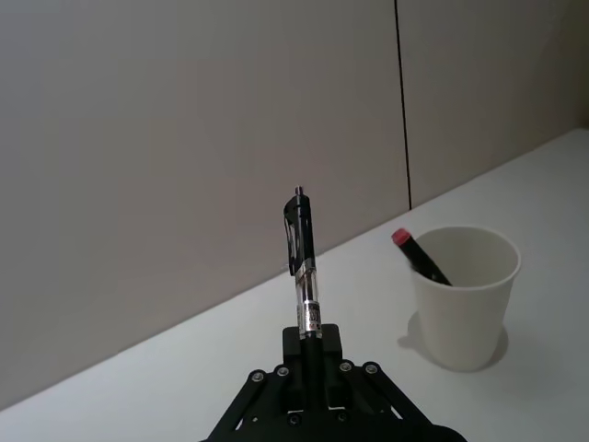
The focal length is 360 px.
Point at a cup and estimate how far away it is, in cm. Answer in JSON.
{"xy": [461, 315], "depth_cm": 27.9}
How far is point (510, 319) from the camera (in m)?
0.367
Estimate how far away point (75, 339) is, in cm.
40.5
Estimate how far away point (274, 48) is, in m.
0.397
